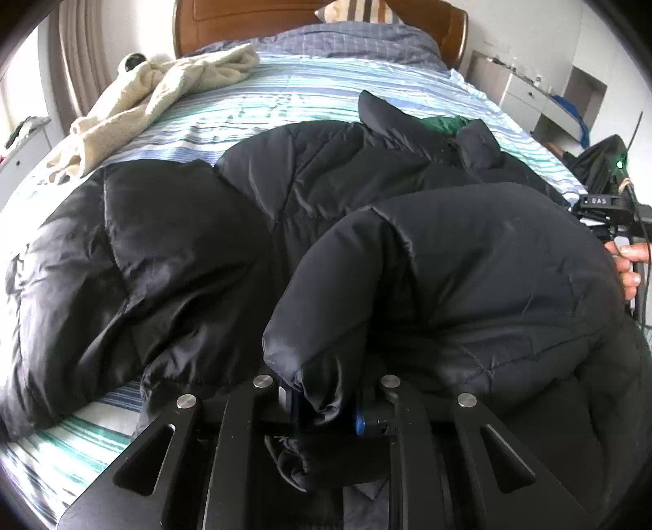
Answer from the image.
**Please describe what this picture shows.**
A black puffer jacket lies across a bed with striped bedding and a wooden headboard, while black gripper jaws reach towards it from the bottom of the view.

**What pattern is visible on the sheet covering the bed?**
Blue, green and white stripes

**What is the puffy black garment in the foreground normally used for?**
Keeping the wearer warm

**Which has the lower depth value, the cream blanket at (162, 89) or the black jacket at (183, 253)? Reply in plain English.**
The black jacket is closer.

